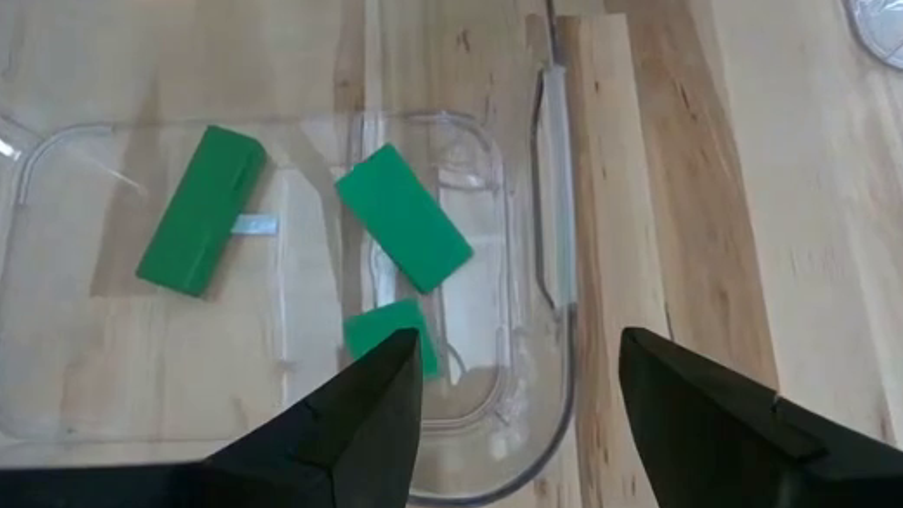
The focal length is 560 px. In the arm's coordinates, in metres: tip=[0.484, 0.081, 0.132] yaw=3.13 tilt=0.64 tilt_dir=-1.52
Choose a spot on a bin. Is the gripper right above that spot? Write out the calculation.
Bin: at (555, 201)
Where the gripper would land: (513, 386)
Offset right in the image ≈ 0.021 m
Offset up in the image ≈ 0.084 m
Image right, in the arm's axes = (cos(yaw), sin(yaw)) = (cos(3.13), sin(3.13)) = (-1.000, 0.012)
Image up, in the arm's axes = (-sin(yaw), cos(yaw)) = (-0.012, -1.000)
Move = offset right * image right + offset up * image up = 0.021 * (-1.000, 0.012) + 0.084 * (-0.012, -1.000) = (-0.022, -0.084) m
New position = tip + move = (0.484, 0.081) + (-0.022, -0.084) = (0.462, -0.003) m
Length of the move = sqrt((-0.022)^2 + (-0.084)^2) = 0.087 m
Lined up (within 0.02 m)? 0.087 >= 0.02, so no
